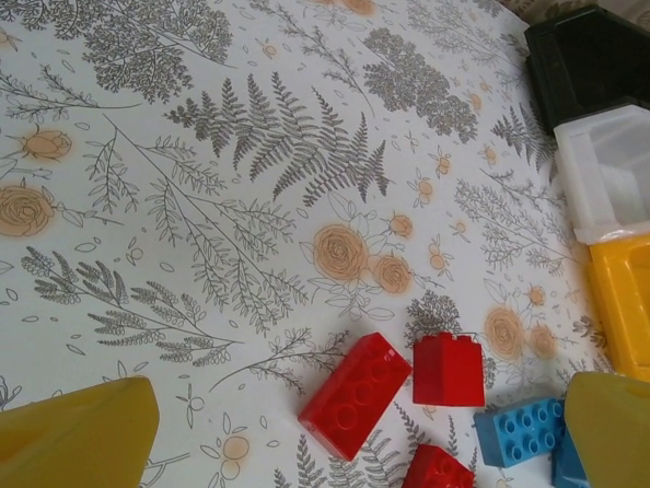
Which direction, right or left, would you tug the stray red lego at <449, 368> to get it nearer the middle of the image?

left

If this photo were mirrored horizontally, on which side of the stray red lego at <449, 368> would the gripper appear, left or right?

right

